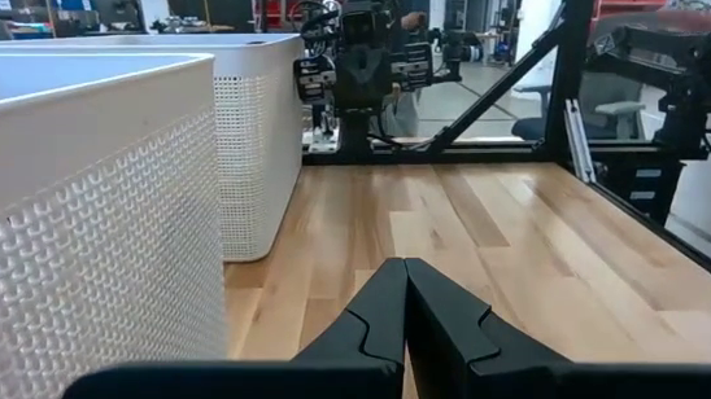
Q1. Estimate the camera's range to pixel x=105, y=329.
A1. 13.7 centimetres

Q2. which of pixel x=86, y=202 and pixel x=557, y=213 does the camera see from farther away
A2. pixel x=557, y=213

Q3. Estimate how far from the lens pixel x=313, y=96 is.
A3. 57.7 centimetres

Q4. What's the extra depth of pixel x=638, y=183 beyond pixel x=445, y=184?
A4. 13.1 centimetres

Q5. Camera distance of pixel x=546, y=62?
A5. 70.0 centimetres

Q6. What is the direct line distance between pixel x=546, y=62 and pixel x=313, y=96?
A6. 41.1 centimetres

